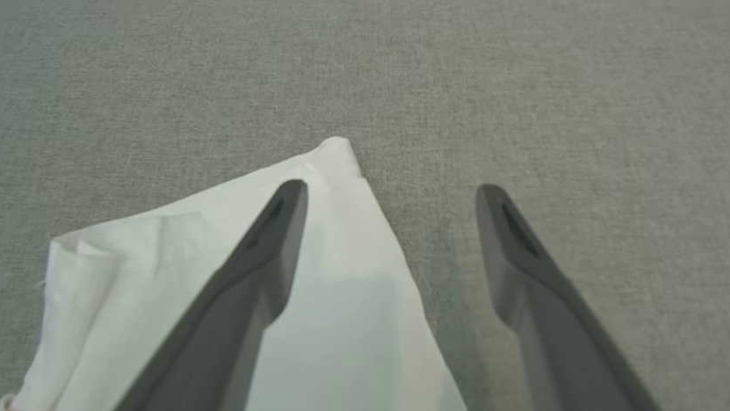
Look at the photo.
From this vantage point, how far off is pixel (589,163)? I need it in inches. Close to 6.5 inches.
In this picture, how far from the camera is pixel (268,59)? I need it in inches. 7.6 inches or so.
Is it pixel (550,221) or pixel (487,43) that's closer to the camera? It's pixel (550,221).
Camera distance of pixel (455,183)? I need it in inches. The depth is 6.5 inches.
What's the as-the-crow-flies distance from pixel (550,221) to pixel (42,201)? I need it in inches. Estimated: 7.6 inches.
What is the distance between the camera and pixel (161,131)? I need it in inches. Estimated at 7.1 inches.
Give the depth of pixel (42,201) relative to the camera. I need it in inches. Looks like 6.8 inches.
